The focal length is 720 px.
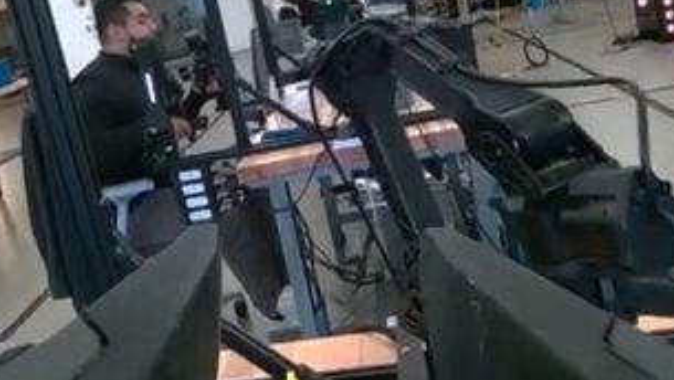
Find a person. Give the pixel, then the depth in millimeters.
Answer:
[122, 100], 2388 millimeters

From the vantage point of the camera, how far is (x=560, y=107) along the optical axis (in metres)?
0.610

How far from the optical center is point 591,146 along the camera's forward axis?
608 millimetres

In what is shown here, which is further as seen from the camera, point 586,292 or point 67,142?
point 67,142

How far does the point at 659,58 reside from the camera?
5.666m

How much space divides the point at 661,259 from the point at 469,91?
0.660 ft

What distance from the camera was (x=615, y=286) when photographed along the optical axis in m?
0.603

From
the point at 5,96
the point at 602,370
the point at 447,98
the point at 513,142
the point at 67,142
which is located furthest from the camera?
the point at 5,96

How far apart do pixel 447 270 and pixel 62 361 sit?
0.171ft

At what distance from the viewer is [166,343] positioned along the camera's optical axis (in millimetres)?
70

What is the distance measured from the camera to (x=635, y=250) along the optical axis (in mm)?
530

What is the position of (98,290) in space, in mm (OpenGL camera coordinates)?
(-269, -112, -793)

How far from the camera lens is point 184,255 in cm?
9.2

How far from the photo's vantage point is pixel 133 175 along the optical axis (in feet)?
8.106

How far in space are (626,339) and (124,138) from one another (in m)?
2.482

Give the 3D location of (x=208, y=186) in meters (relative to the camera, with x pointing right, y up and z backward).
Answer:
(-0.405, 0.013, -2.225)

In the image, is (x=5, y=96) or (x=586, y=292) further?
(x=5, y=96)
